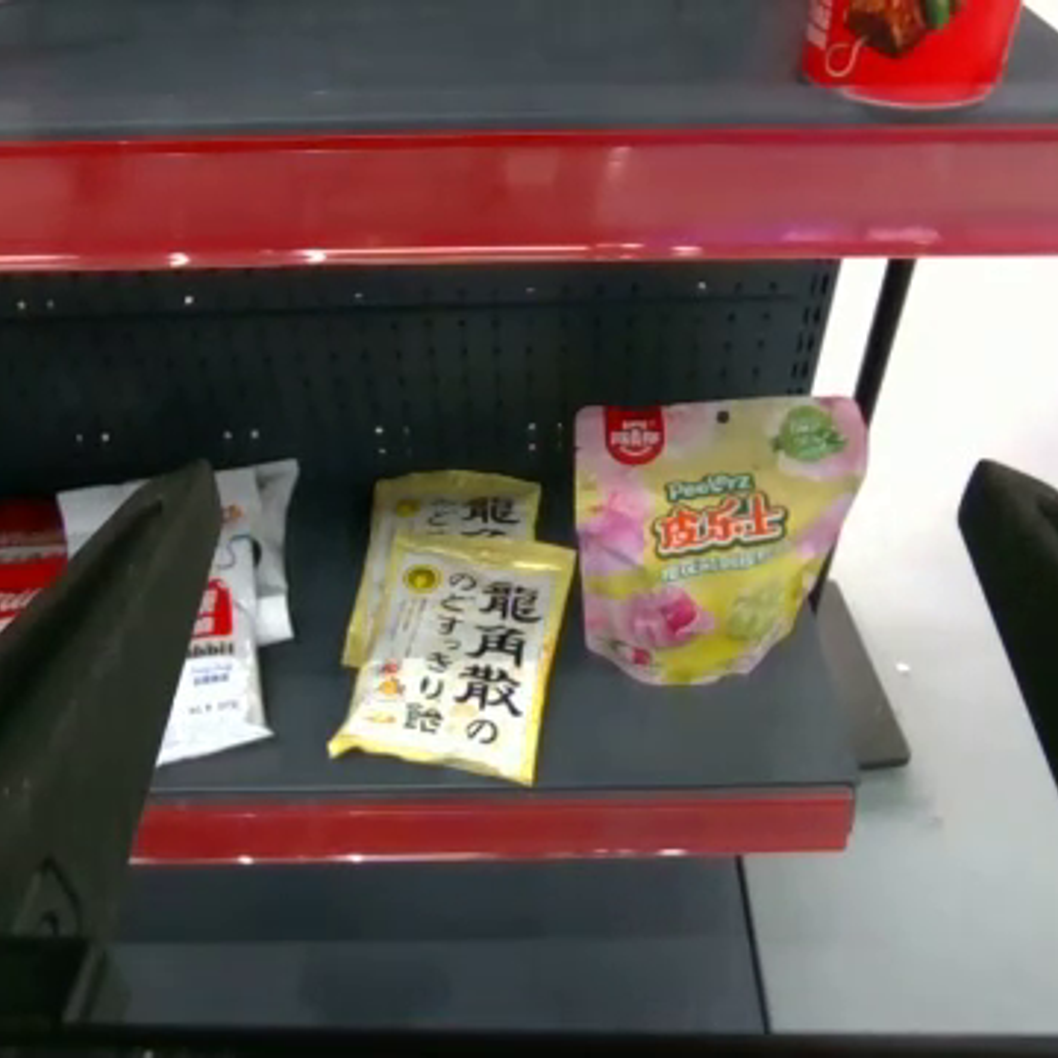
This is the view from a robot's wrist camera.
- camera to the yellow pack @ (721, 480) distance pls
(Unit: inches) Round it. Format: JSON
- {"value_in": 23}
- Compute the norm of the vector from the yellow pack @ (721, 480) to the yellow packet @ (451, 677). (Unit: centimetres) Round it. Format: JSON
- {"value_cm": 22}
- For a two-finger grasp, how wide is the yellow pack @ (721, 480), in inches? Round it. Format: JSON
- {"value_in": 6}
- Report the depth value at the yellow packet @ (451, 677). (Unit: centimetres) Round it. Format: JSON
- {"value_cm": 64}
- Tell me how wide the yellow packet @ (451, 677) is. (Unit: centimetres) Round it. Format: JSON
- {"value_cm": 12}
